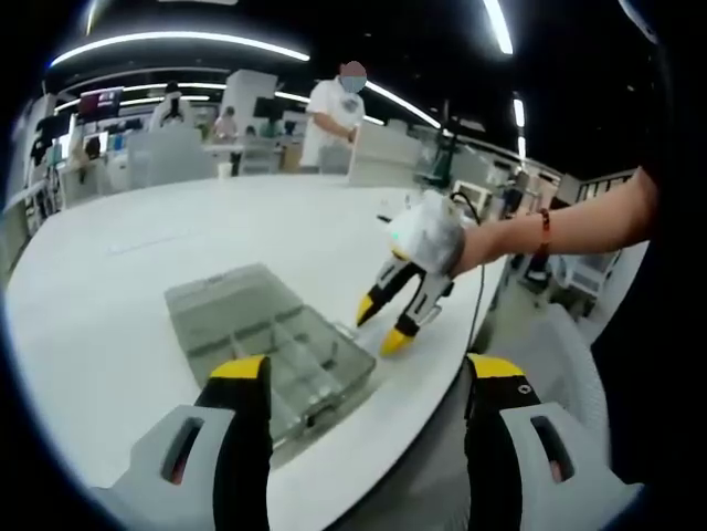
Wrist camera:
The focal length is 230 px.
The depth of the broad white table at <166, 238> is 402 millimeters.
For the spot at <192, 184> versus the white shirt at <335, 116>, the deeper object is the white shirt at <335, 116>.
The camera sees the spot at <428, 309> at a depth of 264 millimeters.
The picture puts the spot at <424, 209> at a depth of 223 millimeters.
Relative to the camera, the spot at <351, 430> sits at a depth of 191 millimeters.
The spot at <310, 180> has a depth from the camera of 1190 millimeters.
